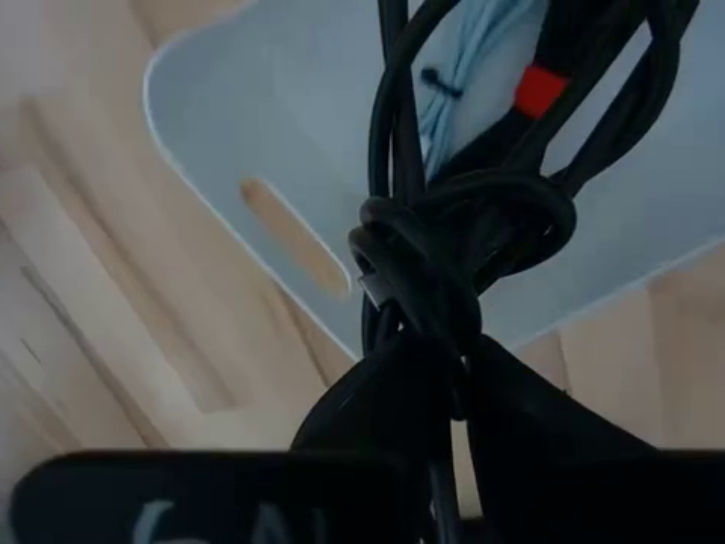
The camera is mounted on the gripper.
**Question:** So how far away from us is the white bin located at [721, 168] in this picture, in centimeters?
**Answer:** Around 19.4cm.

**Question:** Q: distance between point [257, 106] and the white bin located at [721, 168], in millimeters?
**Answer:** My estimate is 203mm.

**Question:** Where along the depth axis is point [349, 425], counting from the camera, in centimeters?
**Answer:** About 6.6cm.

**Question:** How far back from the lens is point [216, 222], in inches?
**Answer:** Looks like 10.1in.

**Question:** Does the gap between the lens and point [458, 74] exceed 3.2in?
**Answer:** yep

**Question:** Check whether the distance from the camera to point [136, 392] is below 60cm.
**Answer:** yep

